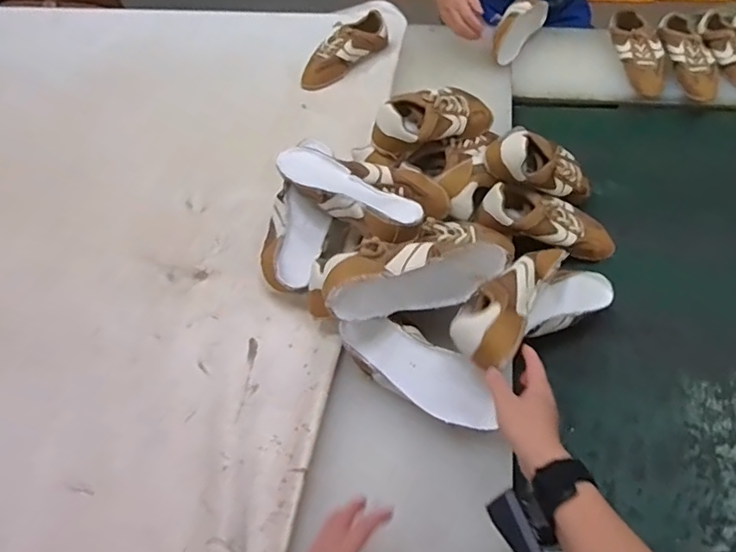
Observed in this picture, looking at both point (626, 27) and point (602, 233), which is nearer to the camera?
point (602, 233)

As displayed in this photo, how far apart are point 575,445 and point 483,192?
38.5 cm

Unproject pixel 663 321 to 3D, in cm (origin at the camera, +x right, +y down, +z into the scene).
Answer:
(43.2, 6.7, 73.8)

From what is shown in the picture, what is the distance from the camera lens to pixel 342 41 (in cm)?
113.0

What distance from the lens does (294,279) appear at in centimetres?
75.9

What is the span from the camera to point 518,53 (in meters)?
1.135

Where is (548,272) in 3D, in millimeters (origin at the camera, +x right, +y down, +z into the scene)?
(226, -5, 655)

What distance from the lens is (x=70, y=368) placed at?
0.818 metres

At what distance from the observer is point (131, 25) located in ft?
4.216

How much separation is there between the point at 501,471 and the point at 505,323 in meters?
0.161

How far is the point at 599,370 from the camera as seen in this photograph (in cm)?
71.5

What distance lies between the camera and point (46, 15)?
1424mm

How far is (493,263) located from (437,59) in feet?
1.977

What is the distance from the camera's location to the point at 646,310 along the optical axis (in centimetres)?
75.4

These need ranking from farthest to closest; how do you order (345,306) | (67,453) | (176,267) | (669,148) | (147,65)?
1. (147,65)
2. (669,148)
3. (176,267)
4. (67,453)
5. (345,306)

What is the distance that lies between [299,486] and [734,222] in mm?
782

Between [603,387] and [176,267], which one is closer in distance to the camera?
[603,387]

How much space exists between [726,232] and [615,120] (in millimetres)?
354

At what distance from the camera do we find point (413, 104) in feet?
2.827

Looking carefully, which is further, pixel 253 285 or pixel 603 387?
pixel 253 285

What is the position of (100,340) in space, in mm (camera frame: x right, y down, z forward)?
(-346, 83, 807)

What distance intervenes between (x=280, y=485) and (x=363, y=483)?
9.4cm

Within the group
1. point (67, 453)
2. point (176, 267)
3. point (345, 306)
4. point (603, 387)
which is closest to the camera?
point (345, 306)
